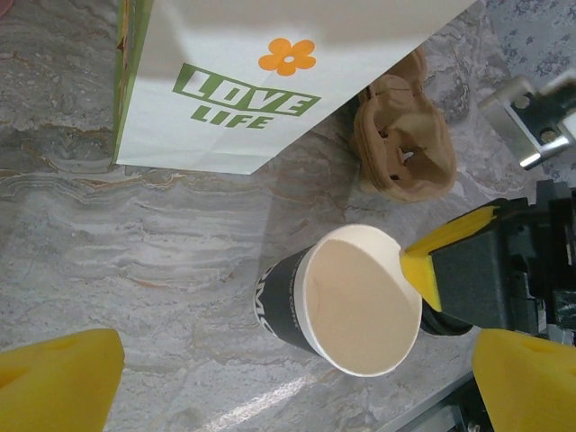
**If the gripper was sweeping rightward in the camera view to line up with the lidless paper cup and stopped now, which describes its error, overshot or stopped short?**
Stopped short

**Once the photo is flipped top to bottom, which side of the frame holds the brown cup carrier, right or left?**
Right

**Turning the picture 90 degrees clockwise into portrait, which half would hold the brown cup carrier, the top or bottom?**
Bottom

